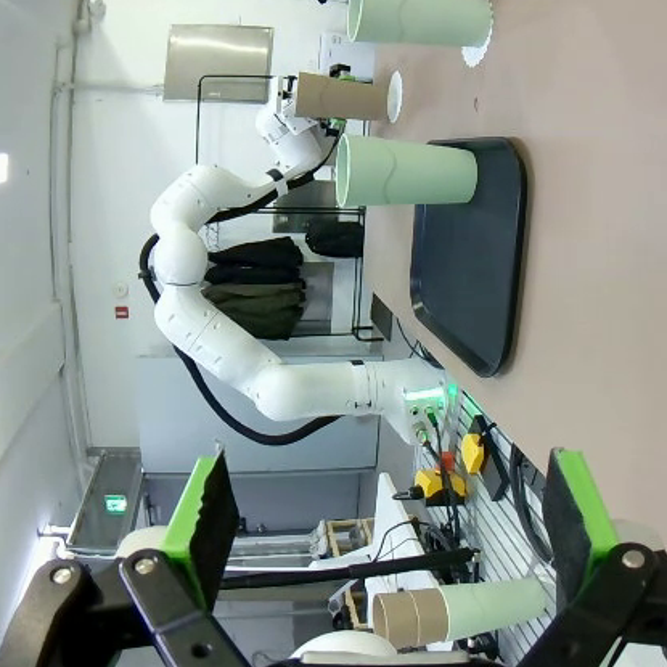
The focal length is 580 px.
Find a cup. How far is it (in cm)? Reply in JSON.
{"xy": [380, 172], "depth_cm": 63.4}
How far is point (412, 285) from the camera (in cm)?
89.4
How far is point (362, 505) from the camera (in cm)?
527.2
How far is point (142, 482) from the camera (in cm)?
470.8
